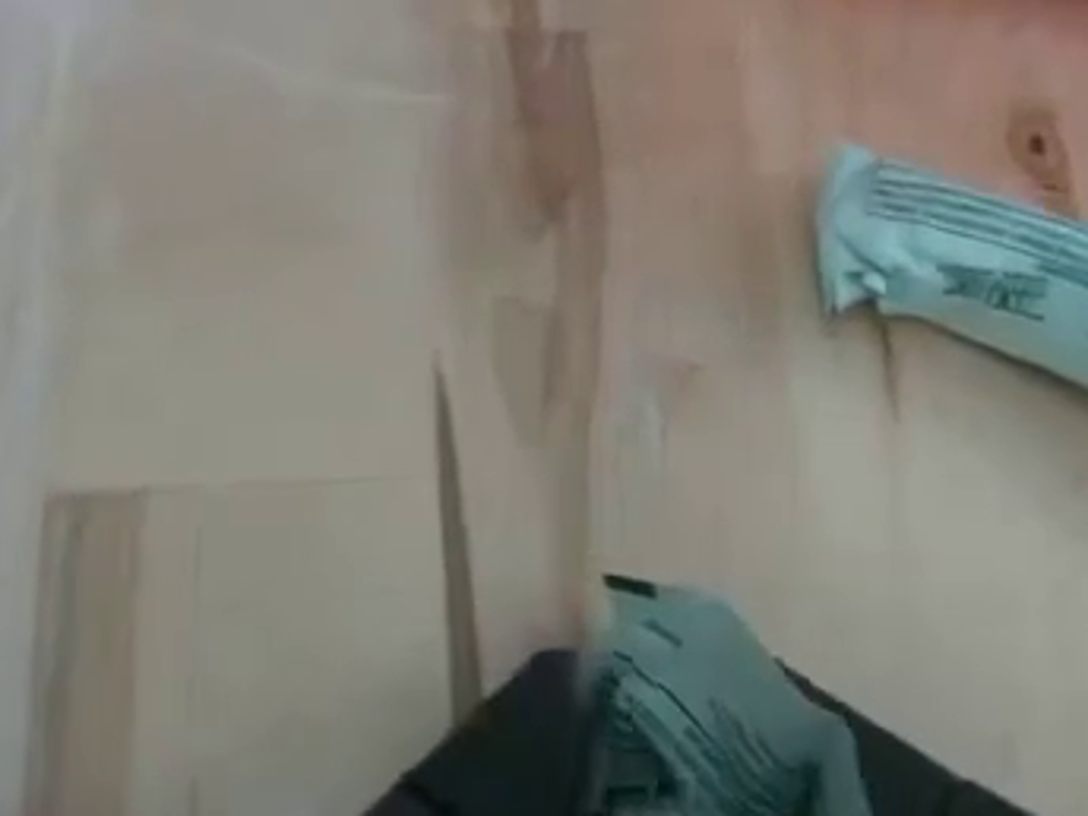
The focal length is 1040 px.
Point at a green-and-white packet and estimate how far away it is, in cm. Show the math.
Pixel: (1057, 289)
Edges: (1011, 355), (1062, 218)
Span in pixels = √((1062 - 1011)² + (355 - 218)²) = 146 px
Actual span ≈ 1.8 cm
Depth = focal length · actual span / span in pixels = 1040 · 1.8 / 146 = 12.8 cm
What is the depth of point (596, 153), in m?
0.133
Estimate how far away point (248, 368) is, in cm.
11.9
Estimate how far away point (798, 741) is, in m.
0.085
